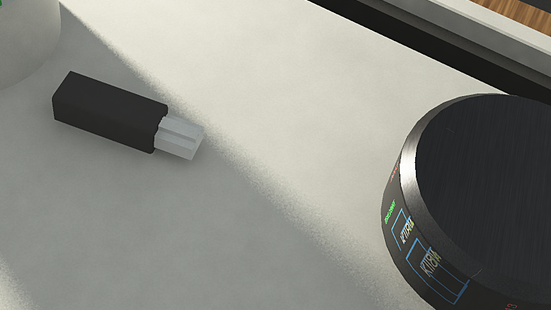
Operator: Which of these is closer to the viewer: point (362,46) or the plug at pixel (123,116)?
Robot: the plug at pixel (123,116)
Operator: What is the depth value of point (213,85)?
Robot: 322 mm
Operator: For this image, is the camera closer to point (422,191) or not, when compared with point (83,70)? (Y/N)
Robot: Y
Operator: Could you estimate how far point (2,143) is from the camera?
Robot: 293 mm
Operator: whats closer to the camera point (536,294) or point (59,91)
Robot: point (536,294)
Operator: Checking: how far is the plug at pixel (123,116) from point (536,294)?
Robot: 152 mm
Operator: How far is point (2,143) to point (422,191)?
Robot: 151 mm
